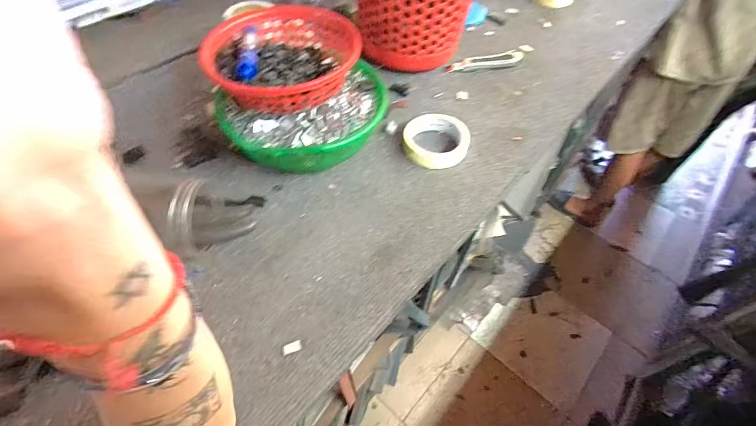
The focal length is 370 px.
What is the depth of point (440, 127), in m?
0.538
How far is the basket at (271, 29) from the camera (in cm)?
48.2
